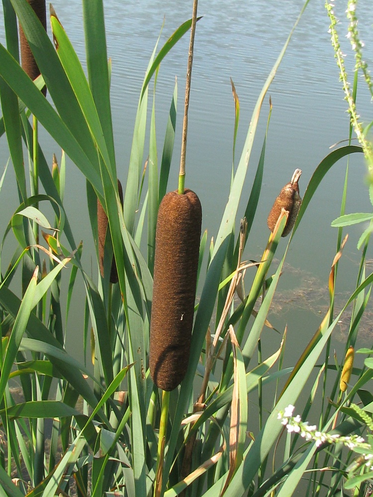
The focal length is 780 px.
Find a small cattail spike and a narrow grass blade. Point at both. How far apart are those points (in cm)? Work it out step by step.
Small cattail spike: pixel (287, 204), depth ≈ 75.1 cm
Narrow grass blade: pixel (153, 185), depth ≈ 78.8 cm
Offset across the image ≈ 13.1 cm
Depth offset = 78.8 − 75.1 = 3.7 cm
Total distance = √(offset across the image² + depth offset²) = √(13.1² + 3.7²) = 13.6 cm
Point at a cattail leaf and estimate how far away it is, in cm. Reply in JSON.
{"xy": [137, 155], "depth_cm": 76.3}
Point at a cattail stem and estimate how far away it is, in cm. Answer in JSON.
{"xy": [35, 170], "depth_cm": 75.8}
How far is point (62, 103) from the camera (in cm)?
59.7
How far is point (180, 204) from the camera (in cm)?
61.9
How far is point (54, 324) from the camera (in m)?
0.834
